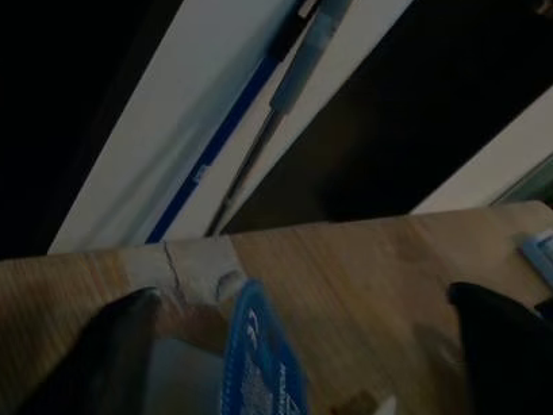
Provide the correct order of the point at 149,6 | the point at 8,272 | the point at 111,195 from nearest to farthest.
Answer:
the point at 8,272
the point at 149,6
the point at 111,195

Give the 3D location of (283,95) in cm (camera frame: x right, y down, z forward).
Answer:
(0.8, -14.3, 71.5)

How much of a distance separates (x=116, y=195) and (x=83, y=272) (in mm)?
602

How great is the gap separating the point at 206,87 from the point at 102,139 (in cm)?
14.2

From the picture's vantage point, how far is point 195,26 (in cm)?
59.0

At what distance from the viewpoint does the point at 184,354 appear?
15.6 centimetres

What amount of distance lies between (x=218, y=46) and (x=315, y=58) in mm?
127

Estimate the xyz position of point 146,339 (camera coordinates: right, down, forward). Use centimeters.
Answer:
(-2.4, 2.5, 10.2)

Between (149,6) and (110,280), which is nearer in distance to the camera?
(110,280)

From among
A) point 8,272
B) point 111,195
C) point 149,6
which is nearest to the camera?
point 8,272

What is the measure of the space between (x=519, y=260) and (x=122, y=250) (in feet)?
1.14

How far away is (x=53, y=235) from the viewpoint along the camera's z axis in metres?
0.74

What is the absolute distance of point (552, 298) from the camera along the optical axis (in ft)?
1.39

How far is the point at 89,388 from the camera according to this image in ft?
0.24

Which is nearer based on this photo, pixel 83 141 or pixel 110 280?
pixel 110 280

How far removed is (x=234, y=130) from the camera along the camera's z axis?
0.77 m

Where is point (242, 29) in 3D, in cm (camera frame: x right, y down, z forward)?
(-3.9, -20.4, 63.8)

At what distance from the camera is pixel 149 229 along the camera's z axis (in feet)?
2.83

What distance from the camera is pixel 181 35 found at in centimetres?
59.0

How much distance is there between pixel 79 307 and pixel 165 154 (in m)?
0.60

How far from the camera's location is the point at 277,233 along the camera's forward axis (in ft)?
0.83

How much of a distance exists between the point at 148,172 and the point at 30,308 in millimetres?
615
